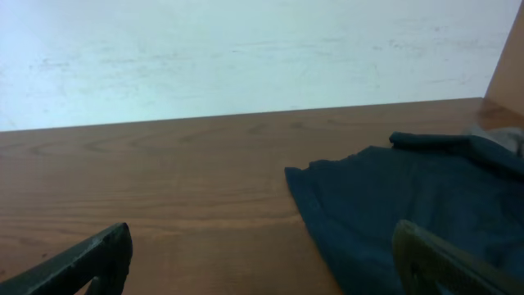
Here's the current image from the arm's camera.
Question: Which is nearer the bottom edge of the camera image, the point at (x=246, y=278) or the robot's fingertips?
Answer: The point at (x=246, y=278).

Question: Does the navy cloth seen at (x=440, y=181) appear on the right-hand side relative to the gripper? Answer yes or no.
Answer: Yes.

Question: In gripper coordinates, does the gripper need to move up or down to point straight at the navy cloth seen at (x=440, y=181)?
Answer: Down.

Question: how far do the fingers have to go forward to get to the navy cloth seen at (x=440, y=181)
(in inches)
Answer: Approximately 8.2 in.

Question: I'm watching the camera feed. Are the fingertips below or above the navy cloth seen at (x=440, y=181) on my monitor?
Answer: Below.

